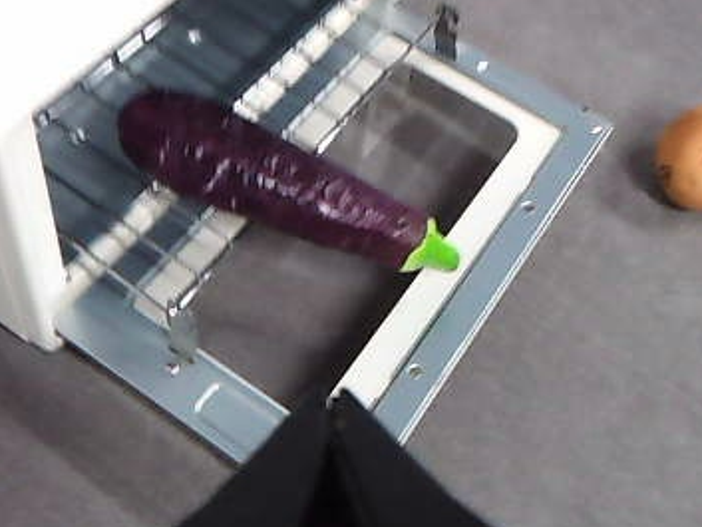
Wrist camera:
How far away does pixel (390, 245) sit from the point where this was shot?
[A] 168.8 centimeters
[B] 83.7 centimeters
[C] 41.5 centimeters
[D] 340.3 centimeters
C
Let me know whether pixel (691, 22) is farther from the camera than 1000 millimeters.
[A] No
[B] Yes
A
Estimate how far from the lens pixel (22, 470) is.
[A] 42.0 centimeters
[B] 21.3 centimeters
A
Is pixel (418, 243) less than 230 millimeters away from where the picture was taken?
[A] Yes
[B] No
B
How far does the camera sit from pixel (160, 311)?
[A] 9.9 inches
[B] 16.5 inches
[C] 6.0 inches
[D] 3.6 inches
B
